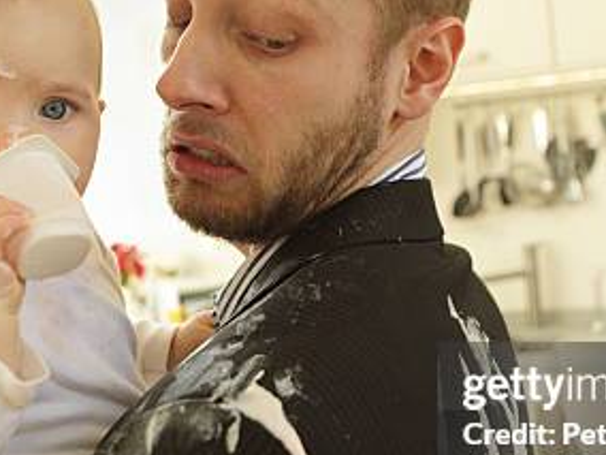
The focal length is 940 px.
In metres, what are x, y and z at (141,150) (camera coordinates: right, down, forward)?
(-0.58, -0.27, 3.42)

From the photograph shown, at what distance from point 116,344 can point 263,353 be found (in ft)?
1.13

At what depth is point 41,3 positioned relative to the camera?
0.83 metres

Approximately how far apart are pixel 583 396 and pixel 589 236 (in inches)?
83.5

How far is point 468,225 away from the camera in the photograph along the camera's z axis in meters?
3.58

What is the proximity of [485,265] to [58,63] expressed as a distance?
2.90m

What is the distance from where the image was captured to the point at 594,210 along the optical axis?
343 cm

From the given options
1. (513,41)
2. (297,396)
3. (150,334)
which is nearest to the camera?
(297,396)

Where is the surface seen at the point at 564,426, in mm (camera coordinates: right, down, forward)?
(490, 372, 1747)

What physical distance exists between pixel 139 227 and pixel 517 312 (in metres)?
1.49

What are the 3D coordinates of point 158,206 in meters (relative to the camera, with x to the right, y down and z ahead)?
(-0.56, -0.08, 3.69)

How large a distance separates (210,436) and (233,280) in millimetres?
291

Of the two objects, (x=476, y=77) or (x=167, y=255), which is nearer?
(x=476, y=77)

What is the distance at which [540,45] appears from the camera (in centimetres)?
310

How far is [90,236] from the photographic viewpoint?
69cm

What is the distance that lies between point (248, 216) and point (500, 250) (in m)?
2.92

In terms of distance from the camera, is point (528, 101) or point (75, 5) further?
point (528, 101)

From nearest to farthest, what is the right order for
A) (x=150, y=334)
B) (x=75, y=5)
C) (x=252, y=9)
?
(x=252, y=9)
(x=75, y=5)
(x=150, y=334)

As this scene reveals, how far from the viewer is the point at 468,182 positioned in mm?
3568

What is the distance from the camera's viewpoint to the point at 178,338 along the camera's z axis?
38.4 inches

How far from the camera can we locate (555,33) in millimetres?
3076

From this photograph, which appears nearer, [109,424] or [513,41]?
[109,424]

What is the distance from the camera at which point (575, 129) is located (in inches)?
135
